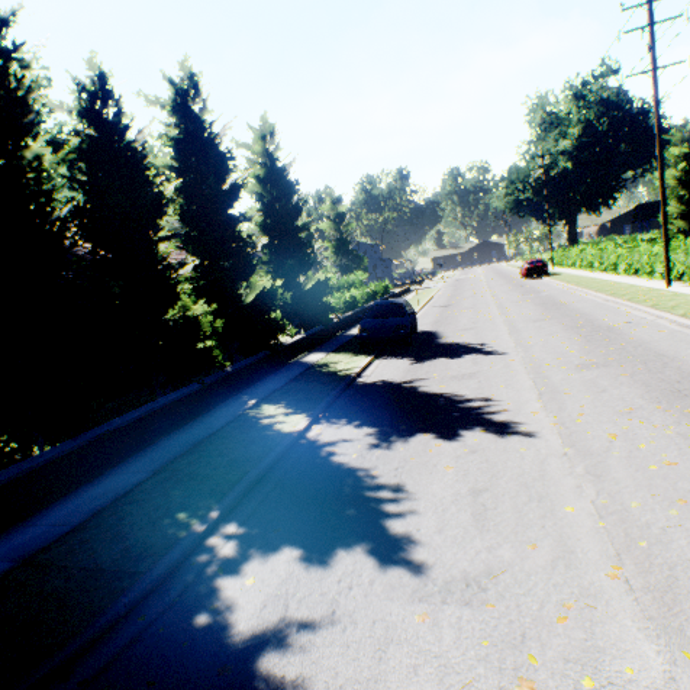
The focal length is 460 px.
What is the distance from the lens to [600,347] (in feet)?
41.4

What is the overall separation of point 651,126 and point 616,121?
6328 millimetres

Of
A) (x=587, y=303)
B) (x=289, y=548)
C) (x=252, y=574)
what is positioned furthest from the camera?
(x=587, y=303)

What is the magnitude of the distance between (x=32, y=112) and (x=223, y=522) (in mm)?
8329

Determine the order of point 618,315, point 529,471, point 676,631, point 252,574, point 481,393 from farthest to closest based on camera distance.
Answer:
1. point 618,315
2. point 481,393
3. point 529,471
4. point 252,574
5. point 676,631

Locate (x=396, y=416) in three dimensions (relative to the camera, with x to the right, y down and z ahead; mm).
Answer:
(989, 1427, 9346)

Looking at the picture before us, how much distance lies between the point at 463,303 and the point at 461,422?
22.9 m

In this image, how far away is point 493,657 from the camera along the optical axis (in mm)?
3448

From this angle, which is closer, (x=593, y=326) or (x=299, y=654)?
(x=299, y=654)

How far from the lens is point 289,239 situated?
22.4 metres

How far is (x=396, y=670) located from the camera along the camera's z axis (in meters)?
3.42

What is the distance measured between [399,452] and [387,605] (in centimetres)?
346

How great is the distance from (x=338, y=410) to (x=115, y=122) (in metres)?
9.62

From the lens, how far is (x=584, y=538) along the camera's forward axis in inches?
185

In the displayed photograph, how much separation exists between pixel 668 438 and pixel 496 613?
14.2 ft

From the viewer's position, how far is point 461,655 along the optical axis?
3489 mm

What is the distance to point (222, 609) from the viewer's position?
14.1ft

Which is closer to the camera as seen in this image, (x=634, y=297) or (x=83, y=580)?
(x=83, y=580)

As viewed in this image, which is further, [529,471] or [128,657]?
[529,471]

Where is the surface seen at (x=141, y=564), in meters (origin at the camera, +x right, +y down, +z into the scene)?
(-2.30, 2.47, 5.01)

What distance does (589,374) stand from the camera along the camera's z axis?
33.7ft

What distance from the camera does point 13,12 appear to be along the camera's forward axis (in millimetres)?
8147

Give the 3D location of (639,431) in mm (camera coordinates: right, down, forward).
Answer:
(4189, 1237, 7049)
